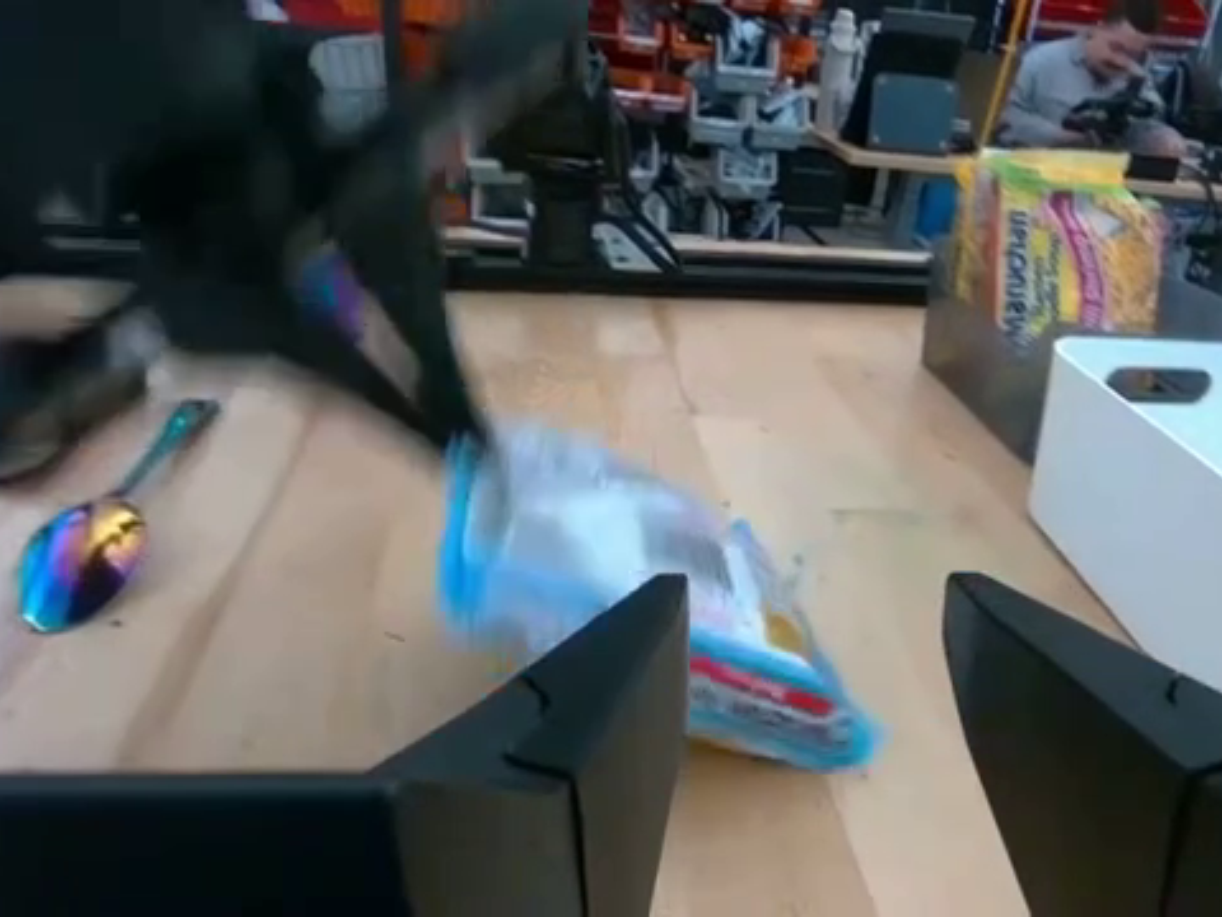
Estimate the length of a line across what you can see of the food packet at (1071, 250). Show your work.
True size ≈ 12.7 cm
Edge pixels: (955, 250), (1162, 250)
Apparent size = 1162 - 955 = 207 px
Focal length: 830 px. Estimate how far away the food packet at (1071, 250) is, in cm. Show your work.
Distance = focal length × true size / apparent size = 830 × 12.7 / 207 = 50.9 cm
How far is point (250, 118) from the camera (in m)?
0.181
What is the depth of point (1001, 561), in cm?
35.6
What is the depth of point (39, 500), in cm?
32.4
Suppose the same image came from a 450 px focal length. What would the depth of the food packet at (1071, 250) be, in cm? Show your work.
Distance = focal length × true size / apparent size = 450 × 12.7 / 207 = 27.6 cm
